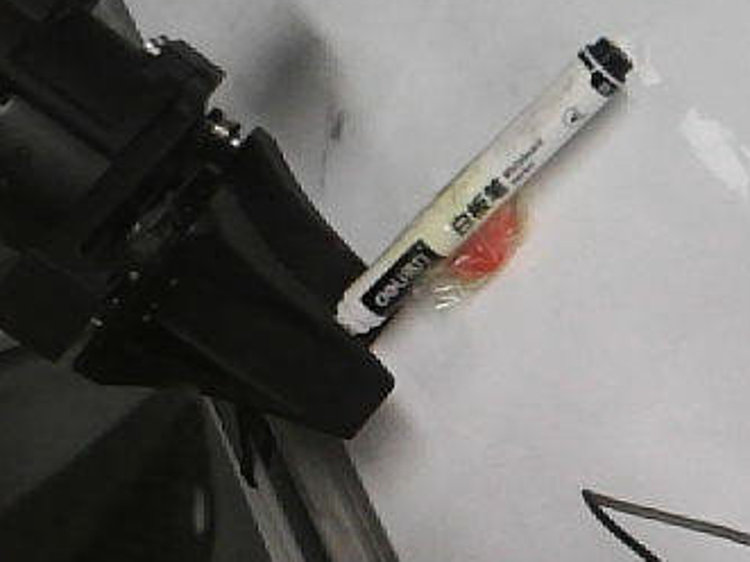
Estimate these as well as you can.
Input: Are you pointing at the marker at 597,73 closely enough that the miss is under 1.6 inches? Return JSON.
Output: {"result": true}
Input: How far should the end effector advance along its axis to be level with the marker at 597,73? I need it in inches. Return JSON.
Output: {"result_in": 7.7}
